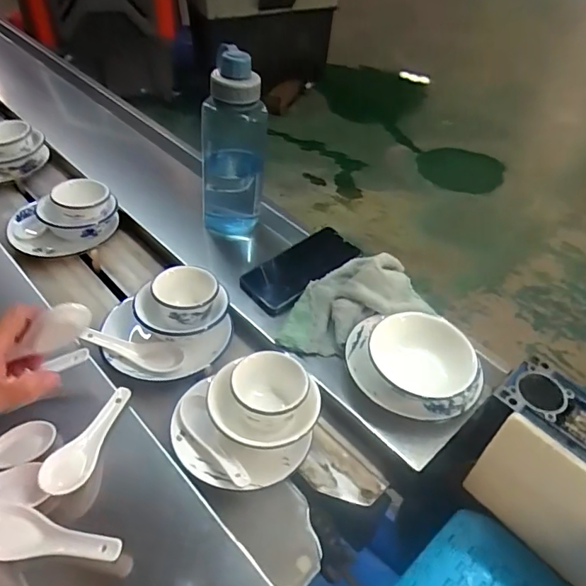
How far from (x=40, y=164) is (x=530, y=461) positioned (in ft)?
2.917

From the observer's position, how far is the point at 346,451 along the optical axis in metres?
0.526

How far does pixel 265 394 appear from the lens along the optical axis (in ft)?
1.743

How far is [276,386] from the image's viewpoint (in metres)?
0.533

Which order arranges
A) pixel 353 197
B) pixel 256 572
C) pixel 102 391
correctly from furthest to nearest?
pixel 353 197 > pixel 102 391 > pixel 256 572

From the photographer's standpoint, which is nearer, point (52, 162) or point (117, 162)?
point (52, 162)

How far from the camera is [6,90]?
154.0 centimetres

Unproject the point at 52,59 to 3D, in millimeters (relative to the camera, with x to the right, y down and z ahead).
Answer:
(-580, -561, 1186)

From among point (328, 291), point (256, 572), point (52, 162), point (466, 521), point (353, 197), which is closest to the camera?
point (256, 572)

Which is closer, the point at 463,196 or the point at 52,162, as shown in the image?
the point at 52,162

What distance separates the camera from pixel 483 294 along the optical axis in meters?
1.910

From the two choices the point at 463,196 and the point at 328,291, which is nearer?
the point at 328,291

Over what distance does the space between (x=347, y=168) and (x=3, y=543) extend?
2440mm

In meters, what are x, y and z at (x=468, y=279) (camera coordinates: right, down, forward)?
(0.685, -0.054, 1.919)

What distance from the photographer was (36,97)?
150.9 cm

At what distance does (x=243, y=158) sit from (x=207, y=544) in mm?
524

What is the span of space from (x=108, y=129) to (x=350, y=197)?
4.202 ft

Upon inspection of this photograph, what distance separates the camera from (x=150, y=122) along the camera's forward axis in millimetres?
958

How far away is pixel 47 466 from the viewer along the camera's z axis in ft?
1.437

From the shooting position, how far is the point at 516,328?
5.950 ft

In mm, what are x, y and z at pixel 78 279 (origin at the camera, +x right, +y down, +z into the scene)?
(-304, -20, 698)

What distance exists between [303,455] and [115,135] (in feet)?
3.805

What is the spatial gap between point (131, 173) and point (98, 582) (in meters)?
1.177
